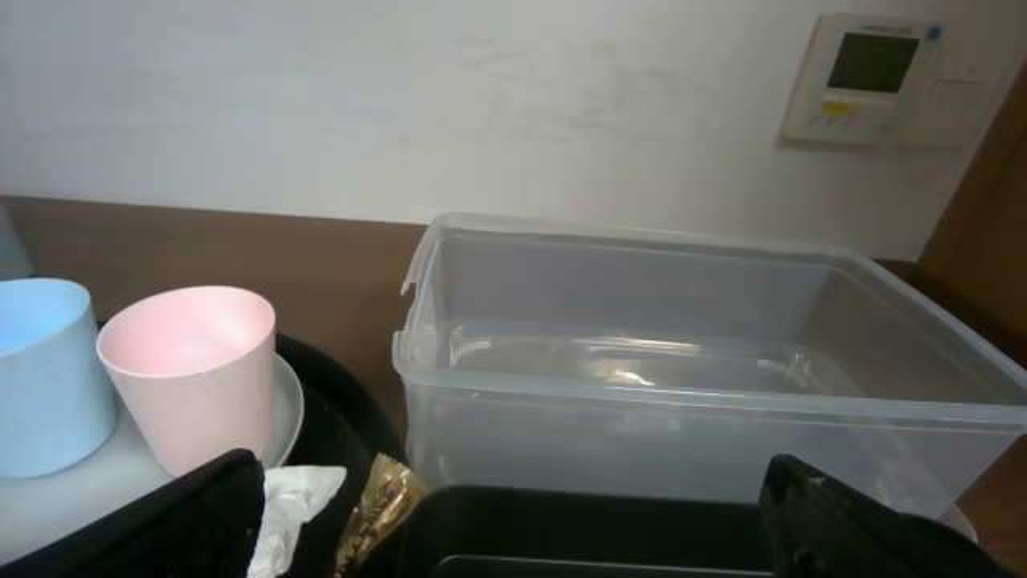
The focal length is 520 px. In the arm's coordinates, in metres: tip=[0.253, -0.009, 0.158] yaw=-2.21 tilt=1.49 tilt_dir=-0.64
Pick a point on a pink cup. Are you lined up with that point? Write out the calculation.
Pink cup: pixel (191, 386)
Going straight down, the gripper lands: below the image
Offset right in the image ≈ -0.144 m
Offset up in the image ≈ 0.125 m
Image right, in the arm's axes = (cos(yaw), sin(yaw)) = (cos(-2.21), sin(-2.21)) = (-0.597, -0.803)
Image up, in the arm's axes = (-sin(yaw), cos(yaw)) = (0.803, -0.597)
Move = offset right × image right + offset up × image up = -0.144 × (-0.597, -0.803) + 0.125 × (0.803, -0.597) = (0.186, 0.041) m
Target = tip + move = (0.253, -0.009) + (0.186, 0.041) = (0.439, 0.032) m
Distance to move = √(0.186² + 0.041²) = 0.190 m
Lined up (within 0.02 m)? 0.190 ≥ 0.02, so no
